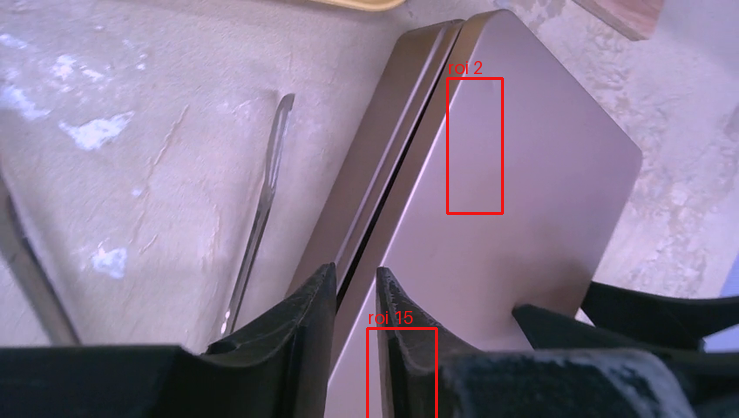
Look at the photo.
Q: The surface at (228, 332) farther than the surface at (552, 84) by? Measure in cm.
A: 3.3 cm.
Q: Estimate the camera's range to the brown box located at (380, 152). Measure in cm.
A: 20.6 cm.
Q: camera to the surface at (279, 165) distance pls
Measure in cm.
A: 22.9 cm.
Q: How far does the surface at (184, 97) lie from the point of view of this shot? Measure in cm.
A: 19.8 cm.
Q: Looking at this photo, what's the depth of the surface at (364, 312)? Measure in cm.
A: 18.9 cm.
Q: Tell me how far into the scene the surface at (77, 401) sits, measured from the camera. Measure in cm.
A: 3.1 cm.
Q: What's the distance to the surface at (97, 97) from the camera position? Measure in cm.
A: 18.2 cm.
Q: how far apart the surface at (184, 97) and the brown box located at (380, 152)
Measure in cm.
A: 10.8 cm.
